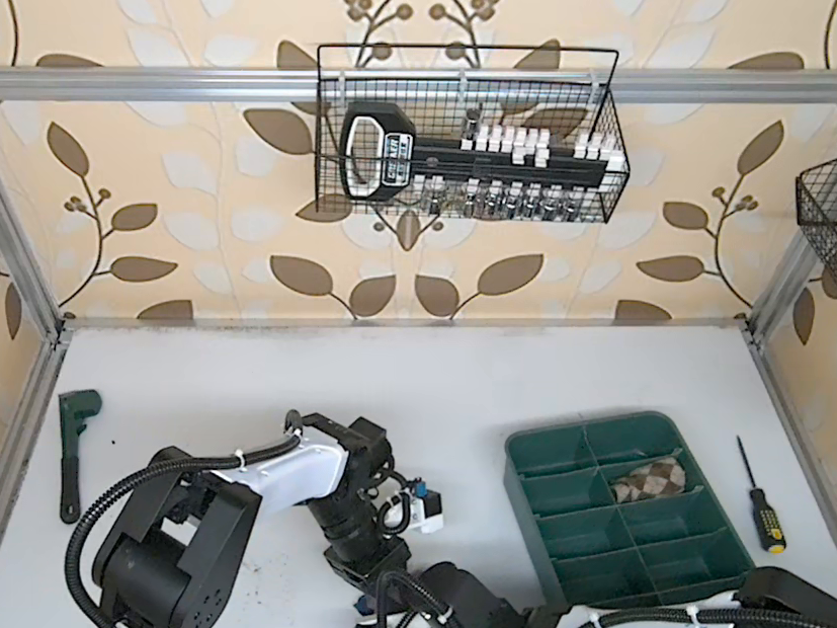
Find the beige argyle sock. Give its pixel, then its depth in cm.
(662, 476), 96.0 cm
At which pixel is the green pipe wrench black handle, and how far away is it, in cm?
(74, 404), 110.7 cm
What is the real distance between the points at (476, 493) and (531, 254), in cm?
40.7
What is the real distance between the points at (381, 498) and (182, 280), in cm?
54.2
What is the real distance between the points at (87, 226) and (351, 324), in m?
0.441
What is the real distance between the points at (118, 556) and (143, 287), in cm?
73.6
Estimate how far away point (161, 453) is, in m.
0.585
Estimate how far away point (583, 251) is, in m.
1.151
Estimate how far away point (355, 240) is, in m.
1.140
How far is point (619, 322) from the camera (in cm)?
125.6
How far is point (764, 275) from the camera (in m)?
1.185
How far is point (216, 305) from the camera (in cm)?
123.5
